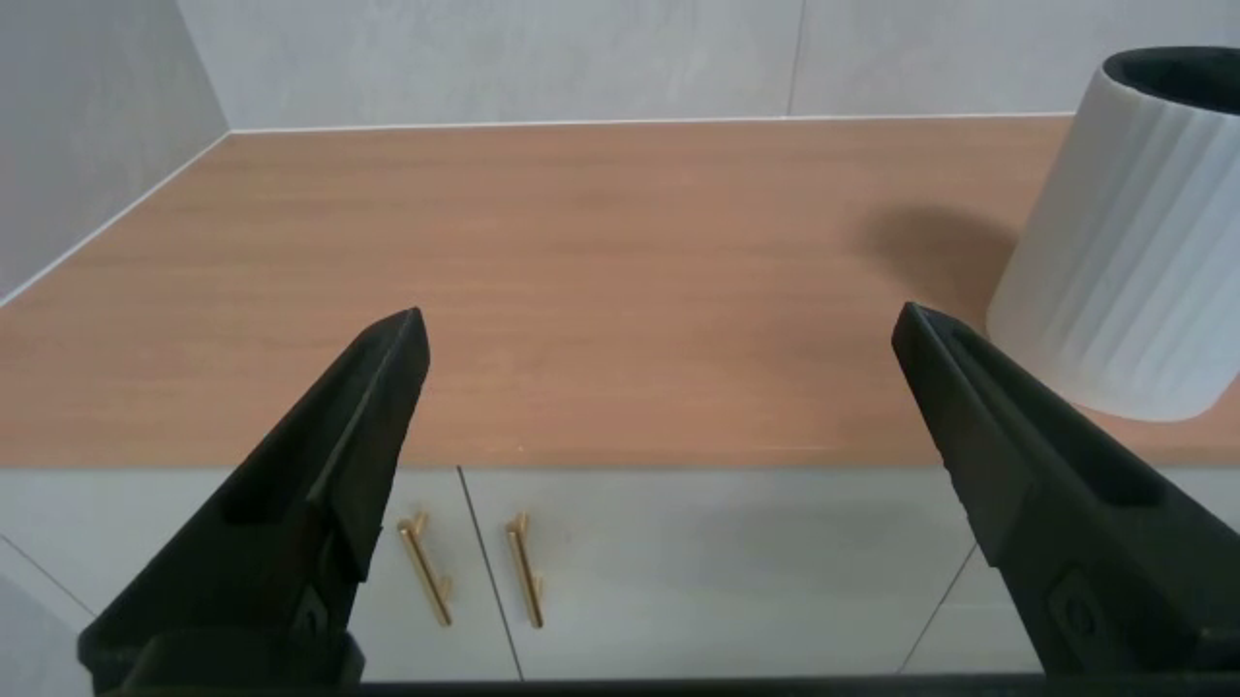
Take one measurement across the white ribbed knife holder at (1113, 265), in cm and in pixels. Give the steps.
Actual size ≈ 22.7 cm
Opposite edges: (1113, 57), (1113, 413)
Size in the image = 413 − 57 = 356 px
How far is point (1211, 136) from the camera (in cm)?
32.2
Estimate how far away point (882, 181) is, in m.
0.716
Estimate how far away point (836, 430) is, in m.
0.418
